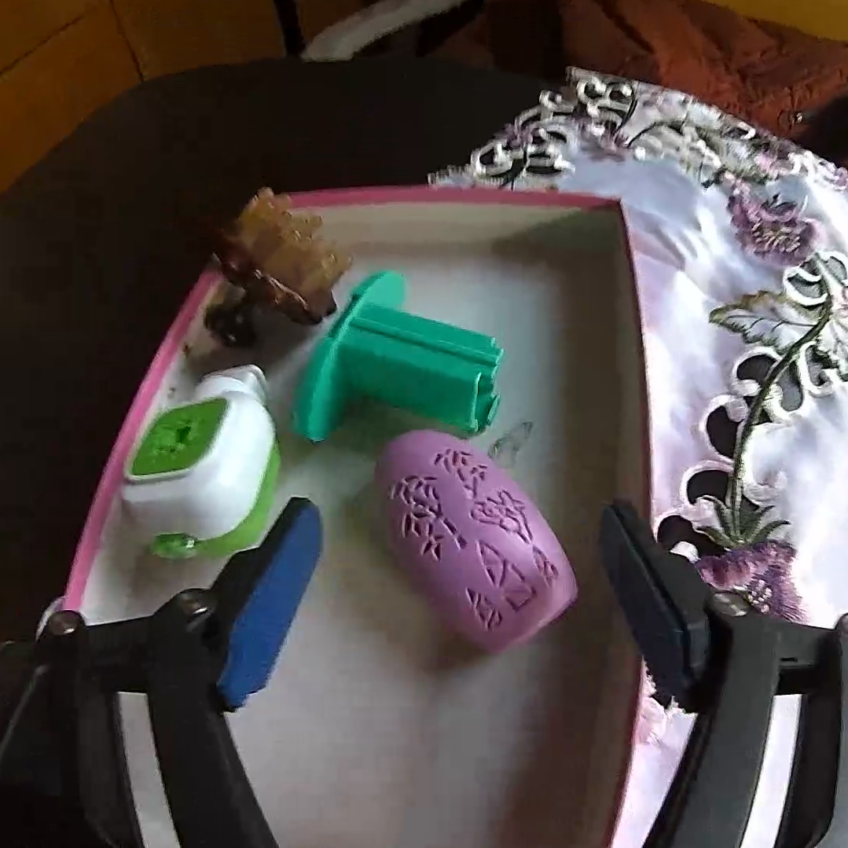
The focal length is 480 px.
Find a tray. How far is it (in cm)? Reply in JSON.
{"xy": [636, 377], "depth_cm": 15.1}
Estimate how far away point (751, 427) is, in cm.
16.3
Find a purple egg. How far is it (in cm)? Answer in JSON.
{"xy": [475, 546], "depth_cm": 12.1}
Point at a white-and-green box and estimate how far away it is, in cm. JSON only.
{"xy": [203, 468], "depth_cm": 12.1}
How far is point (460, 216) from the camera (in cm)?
21.3
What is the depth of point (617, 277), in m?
0.18
